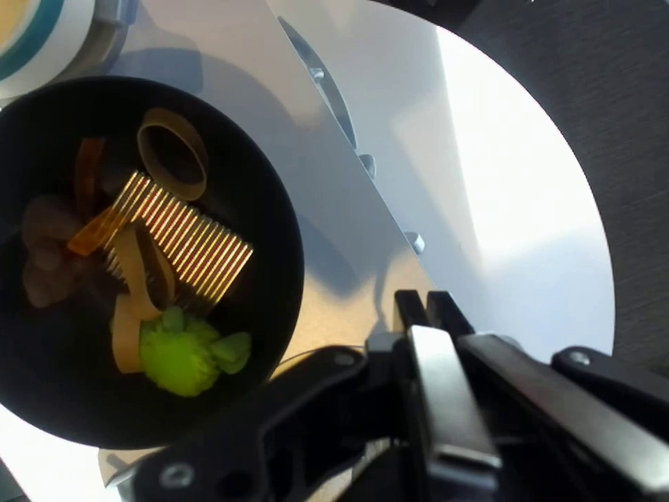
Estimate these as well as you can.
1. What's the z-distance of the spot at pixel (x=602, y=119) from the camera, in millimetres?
Its depth is about 1524 millimetres.
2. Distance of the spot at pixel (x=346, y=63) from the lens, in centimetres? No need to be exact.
Its depth is about 75 centimetres.
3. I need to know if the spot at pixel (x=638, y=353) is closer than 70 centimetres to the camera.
No
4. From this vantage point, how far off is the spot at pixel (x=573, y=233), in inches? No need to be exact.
Roughly 31 inches.
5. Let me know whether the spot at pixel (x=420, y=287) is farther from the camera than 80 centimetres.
No
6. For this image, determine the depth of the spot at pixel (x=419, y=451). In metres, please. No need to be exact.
About 0.09 metres.
